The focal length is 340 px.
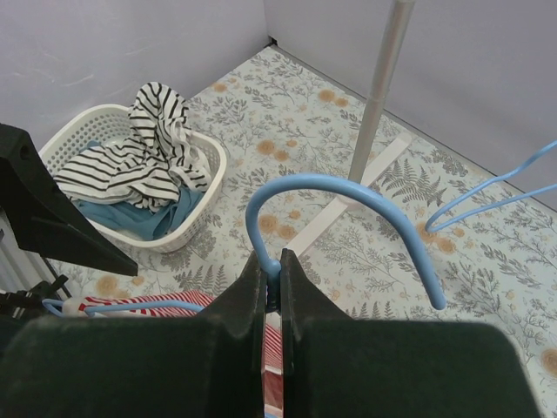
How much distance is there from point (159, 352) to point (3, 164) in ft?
0.61

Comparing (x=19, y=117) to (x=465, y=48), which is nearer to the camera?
(x=465, y=48)

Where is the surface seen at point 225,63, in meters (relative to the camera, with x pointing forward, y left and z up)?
(0.889, 0.138, 0.391)

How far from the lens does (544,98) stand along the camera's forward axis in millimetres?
534

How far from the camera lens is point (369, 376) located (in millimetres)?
30

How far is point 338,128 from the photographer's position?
2.447 ft

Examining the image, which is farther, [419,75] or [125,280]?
[419,75]

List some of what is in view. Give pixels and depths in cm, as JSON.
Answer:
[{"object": "black-and-white striped garment", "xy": [144, 152], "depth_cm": 67.6}]

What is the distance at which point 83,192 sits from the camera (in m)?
0.63

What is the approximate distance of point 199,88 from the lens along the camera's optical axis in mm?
878

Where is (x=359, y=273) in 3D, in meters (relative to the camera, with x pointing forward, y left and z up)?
(0.585, -0.139, -0.104)

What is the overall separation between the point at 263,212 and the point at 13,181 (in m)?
0.49

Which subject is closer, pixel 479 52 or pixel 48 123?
pixel 479 52

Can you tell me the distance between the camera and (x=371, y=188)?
667mm

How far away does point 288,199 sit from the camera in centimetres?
66.4

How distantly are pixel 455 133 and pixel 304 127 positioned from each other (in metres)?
0.31

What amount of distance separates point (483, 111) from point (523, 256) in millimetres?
268

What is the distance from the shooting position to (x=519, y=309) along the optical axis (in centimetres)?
54.0
